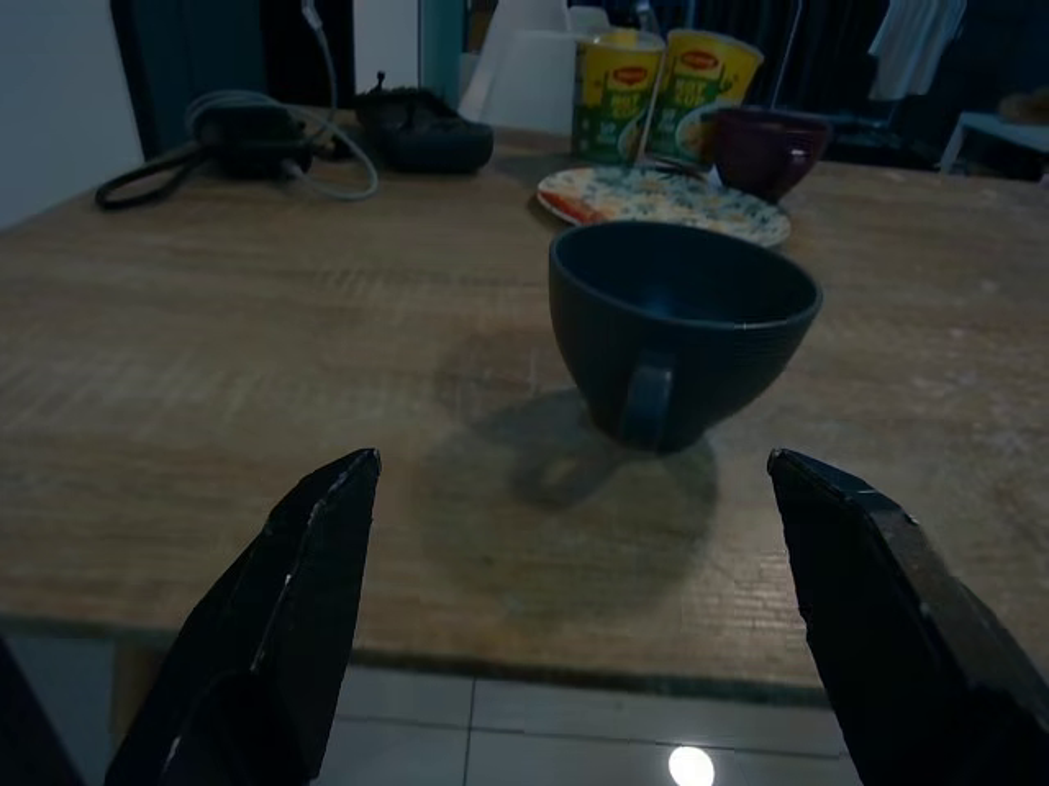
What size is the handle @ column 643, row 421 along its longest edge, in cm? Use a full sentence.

The span of the handle @ column 643, row 421 along its longest direction is 2.8 centimetres.

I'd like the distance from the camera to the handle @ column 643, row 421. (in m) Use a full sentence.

In this image, the depth of the handle @ column 643, row 421 is roughly 0.196 metres.

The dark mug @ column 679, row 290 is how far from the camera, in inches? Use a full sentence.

The distance from the camera to the dark mug @ column 679, row 290 is 11.3 inches.

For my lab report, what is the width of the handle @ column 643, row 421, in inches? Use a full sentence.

The width across the handle @ column 643, row 421 works out to 0.5 inches.

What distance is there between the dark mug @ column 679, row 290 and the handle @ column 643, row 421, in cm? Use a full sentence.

The Euclidean distance from the dark mug @ column 679, row 290 to the handle @ column 643, row 421 measures 11.0 centimetres.

